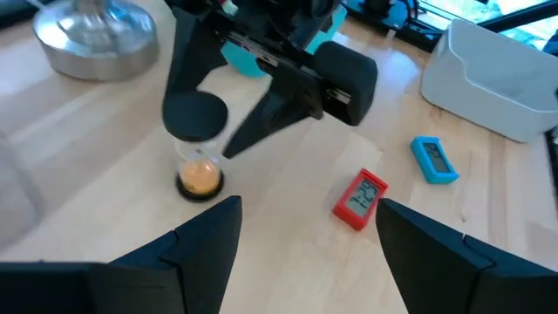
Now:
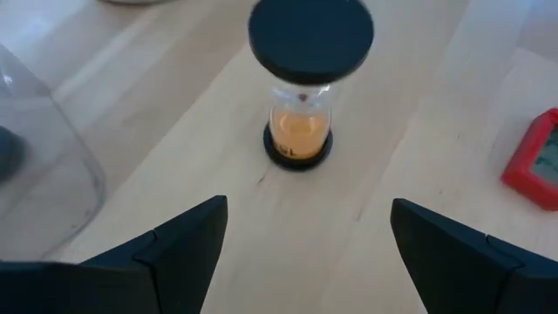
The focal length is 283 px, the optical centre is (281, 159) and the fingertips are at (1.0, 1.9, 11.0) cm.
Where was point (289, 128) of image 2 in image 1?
[191, 171]
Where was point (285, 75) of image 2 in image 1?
[180, 136]
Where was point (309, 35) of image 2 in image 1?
[197, 116]
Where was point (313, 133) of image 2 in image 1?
[207, 175]
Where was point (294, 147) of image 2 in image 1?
[195, 185]
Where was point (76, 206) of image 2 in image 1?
[13, 223]
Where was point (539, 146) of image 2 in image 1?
[352, 190]
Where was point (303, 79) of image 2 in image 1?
[191, 139]
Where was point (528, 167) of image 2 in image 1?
[346, 204]
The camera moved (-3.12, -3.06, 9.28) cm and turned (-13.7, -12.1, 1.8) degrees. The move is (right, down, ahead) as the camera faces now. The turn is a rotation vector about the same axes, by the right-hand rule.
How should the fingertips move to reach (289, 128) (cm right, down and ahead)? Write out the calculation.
Same point in image 1: (191, 171)
Lens distortion: small
Without the rotation = (191, 171) rotated by (13.7, 12.1, -1.8) degrees = (252, 105)
Parallax in x = 252 - 289 = -37 px
Pixels from centre = 252 - 281 = -29 px
Depth = (focal length * move right - pixels from centre * move ahead) / parallax = (283 * (-3.12) - (-29) * 9.28) / (-37) = (-882.96 - (-269.12)) / (-37) = -613.84 / (-37) = 16.6 cm
Right of the camera = (x - centre x) * depth / focal length = (289 - 281) * 16.6 / 283 = 0.5 cm
Down from the camera = (y - centre y) * depth / focal length = (128 - 159) * 16.6 / 283 = -1.8 cm
Offset = (right, down, depth) - fingertips = (0.5, -1.8, 16.6) - (1.0, 1.9, 11.0) = (-0.5, -3.7, 5.6) cm
Between the fingers? no
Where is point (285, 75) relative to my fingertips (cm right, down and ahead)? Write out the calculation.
Same point in image 1: (180, 136)
Lens distortion: small
Without the rotation = (180, 136) rotated by (13.7, 12.1, -1.8) degrees = (239, 70)
Parallax in x = 239 - 285 = -46 px
Pixels from centre = 239 - 281 = -42 px
Depth = (focal length * move right - pixels from centre * move ahead) / parallax = (283 * (-3.12) - (-42) * 9.28) / (-46) = (-882.96 - (-389.76)) / (-46) = -493.2 / (-46) = 10.7 cm
Right of the camera = (x - centre x) * depth / focal length = (285 - 281) * 10.7 / 283 = 0.2 cm
Down from the camera = (y - centre y) * depth / focal length = (75 - 159) * 10.7 / 283 = -3.2 cm
Offset = (right, down, depth) - fingertips = (0.2, -3.2, 10.7) - (1.0, 1.9, 11.0) = (-0.8, -5.1, -0.3) cm
Between the fingers? no
